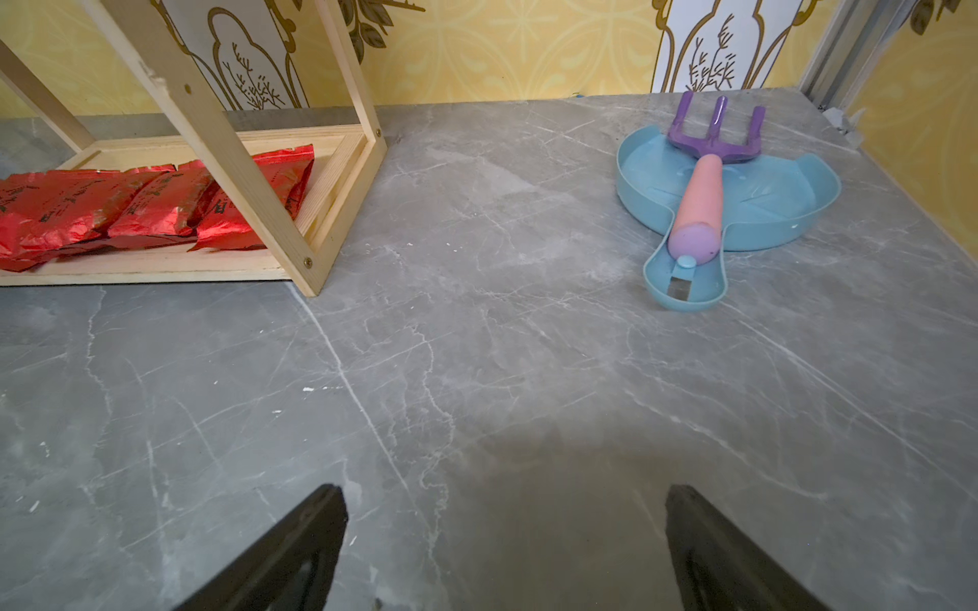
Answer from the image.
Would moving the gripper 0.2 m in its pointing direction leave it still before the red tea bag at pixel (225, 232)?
no

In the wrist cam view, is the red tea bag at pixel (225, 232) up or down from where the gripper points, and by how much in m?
up 0.027 m

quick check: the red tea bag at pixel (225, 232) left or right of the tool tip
left

